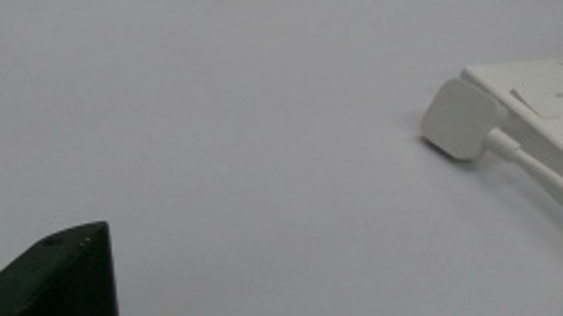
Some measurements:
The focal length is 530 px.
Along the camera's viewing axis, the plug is 27.8 cm out.
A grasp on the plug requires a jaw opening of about 3.3 cm.
